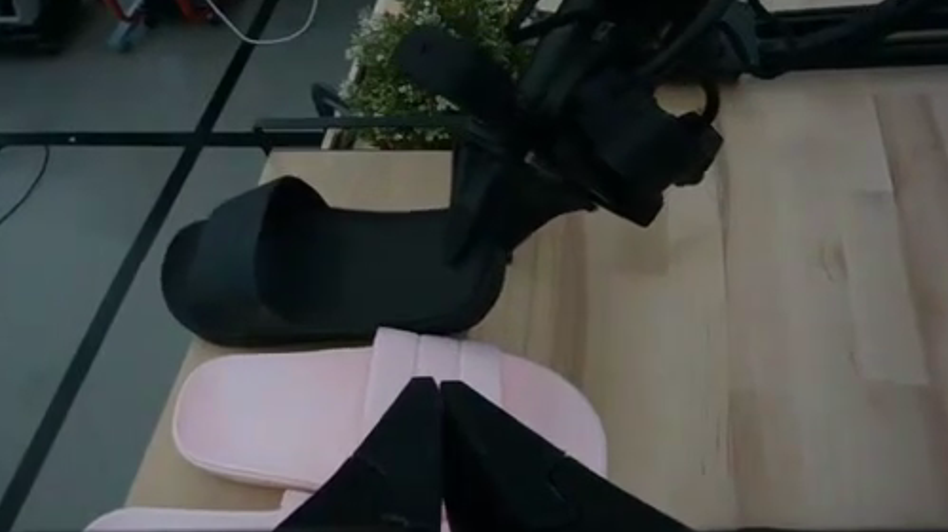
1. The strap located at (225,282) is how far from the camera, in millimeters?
approximately 389 millimeters
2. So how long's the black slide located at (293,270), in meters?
approximately 0.223 meters
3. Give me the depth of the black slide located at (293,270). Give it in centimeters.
approximately 41.1 centimeters
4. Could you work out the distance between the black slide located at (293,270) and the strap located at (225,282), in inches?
approximately 1.8 inches
